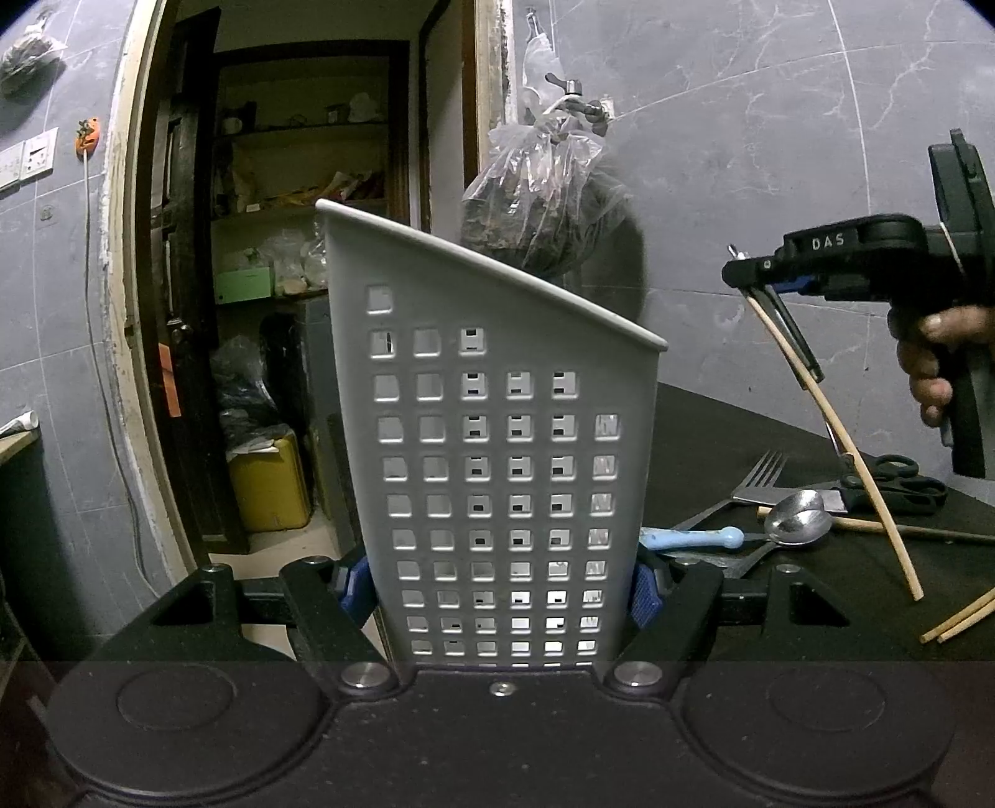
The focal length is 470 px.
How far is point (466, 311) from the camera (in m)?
0.090
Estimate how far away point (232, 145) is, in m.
1.447
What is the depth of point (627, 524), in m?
0.104
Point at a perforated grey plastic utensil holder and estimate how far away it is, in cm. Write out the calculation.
Location: (497, 447)
Edges: (348, 447), (654, 408)
Size in pixels = √((654 − 348)² + (447 − 408)²) = 308 px
Real size ≈ 6.7 cm
Distance = focal length × real size / size in pixels = 470 × 6.7 / 308 = 10.2 cm
